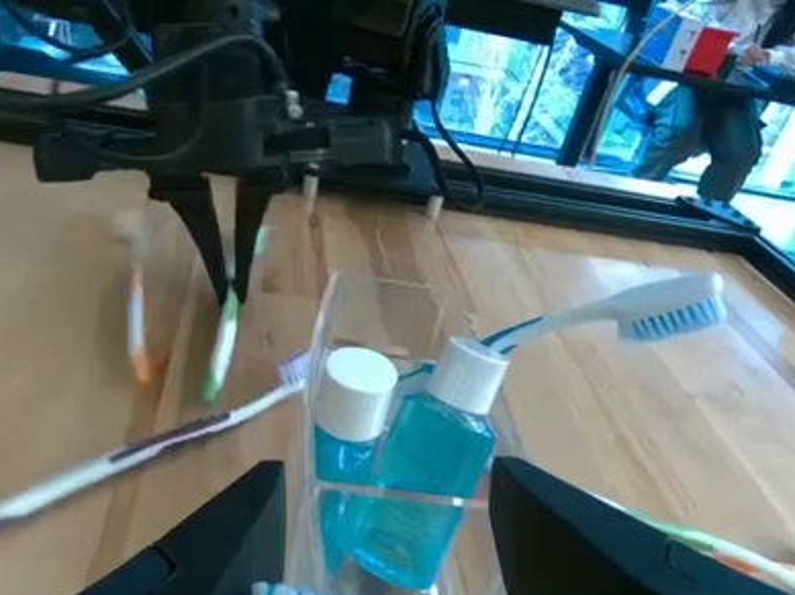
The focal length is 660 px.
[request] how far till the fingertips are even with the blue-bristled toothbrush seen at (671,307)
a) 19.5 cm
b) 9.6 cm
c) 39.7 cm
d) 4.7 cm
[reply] b)
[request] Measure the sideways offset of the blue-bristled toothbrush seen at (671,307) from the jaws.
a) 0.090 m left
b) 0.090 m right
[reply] b)
